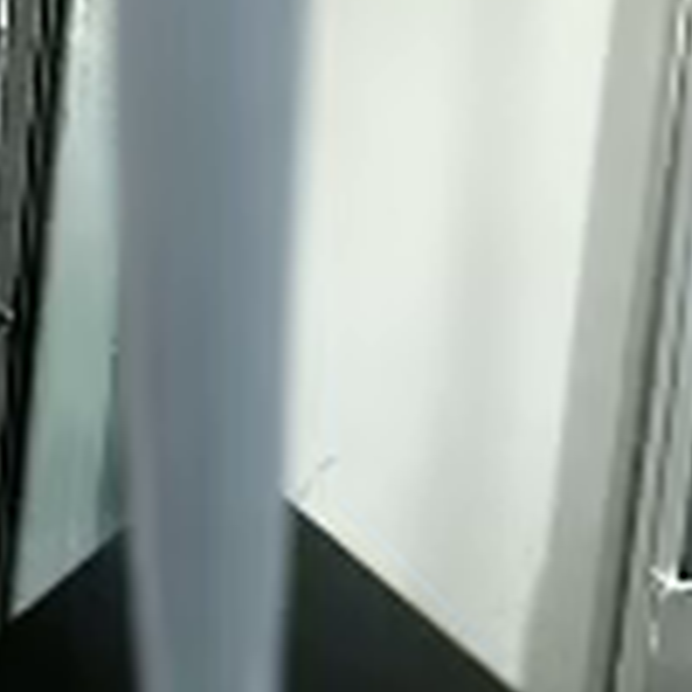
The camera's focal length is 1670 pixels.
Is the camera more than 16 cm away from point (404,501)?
yep
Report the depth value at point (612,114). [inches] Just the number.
12.8
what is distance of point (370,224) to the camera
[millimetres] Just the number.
316
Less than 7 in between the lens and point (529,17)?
nope
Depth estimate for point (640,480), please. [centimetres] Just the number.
33.1
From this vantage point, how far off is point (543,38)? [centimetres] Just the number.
32.0
